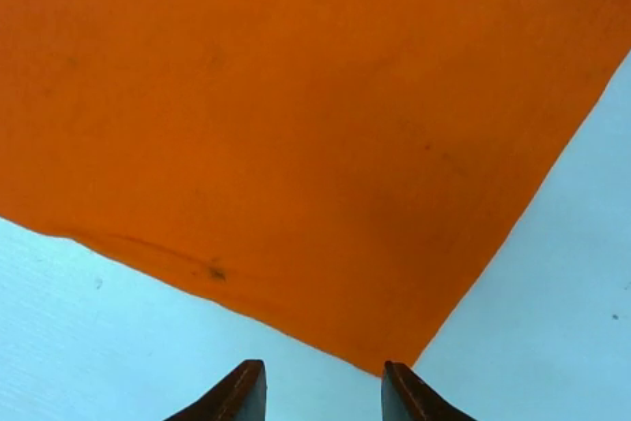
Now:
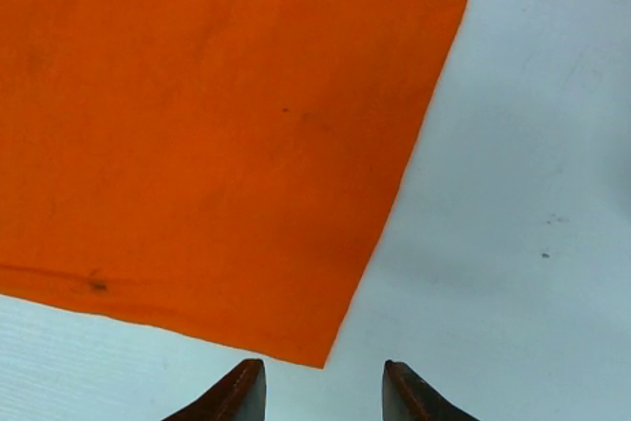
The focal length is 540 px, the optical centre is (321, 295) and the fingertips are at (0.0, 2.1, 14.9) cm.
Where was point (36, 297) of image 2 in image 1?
[157, 273]
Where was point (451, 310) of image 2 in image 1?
[522, 351]
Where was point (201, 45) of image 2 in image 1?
[370, 76]
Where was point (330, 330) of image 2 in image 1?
[415, 350]
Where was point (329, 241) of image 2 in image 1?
[436, 270]
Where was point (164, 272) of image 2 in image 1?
[282, 272]
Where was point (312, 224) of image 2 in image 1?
[425, 252]
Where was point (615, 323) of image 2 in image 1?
out of view
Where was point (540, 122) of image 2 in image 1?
out of view
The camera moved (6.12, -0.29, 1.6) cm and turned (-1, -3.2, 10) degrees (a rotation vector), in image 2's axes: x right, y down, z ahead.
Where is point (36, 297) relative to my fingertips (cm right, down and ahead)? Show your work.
In image 1: (157, 273)
Lens distortion: small
Without the rotation = (157, 273) rotated by (1, 3.2, -10) degrees = (187, 290)
Parallax in x = 187 - 36 = 151 px
Pixels from centre = 187 - 321 = -134 px
Depth = (focal length × move right - pixels from centre × move ahead) / parallax = (540 × 6.12 - (-134) × 1.6) / 151 = (3304.8 - (-214.4)) / 151 = 3519.2 / 151 = 23.3 cm
Right of the camera ≈ -12.5 cm
Down from the camera ≈ 0.1 cm
From the fingertips = (right, down, depth) - fingertips = (-12.5, 0.1, 23.3) - (0.0, 2.1, 14.9) = (-12.5, -2.0, 8.4) cm
Between the fingers? no
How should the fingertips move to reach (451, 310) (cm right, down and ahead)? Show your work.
In image 1: (522, 351)
Lens distortion: small
Without the rotation = (522, 351) rotated by (1, 3.2, -10) degrees = (563, 304)
Parallax in x = 563 - 451 = 112 px
Pixels from centre = 563 - 321 = 242 px
Depth = (focal length × move right - pixels from centre × move ahead) / parallax = (540 × 6.12 - 242 × 1.6) / 112 = (3304.8 - 387.2) / 112 = 2917.6 / 112 = 26.1 cm
Right of the camera = (x - centre x) × depth / focal length = (451 - 321) × 26.1 / 540 = 6.3 cm
Down from the camera = (y - centre y) × depth / focal length = (310 - 295) × 26.1 / 540 = 0.7 cm
From the fingertips = (right, down, depth) - fingertips = (6.3, 0.7, 26.1) - (0.0, 2.1, 14.9) = (6.3, -1.4, 11.2) cm
Between the fingers? no
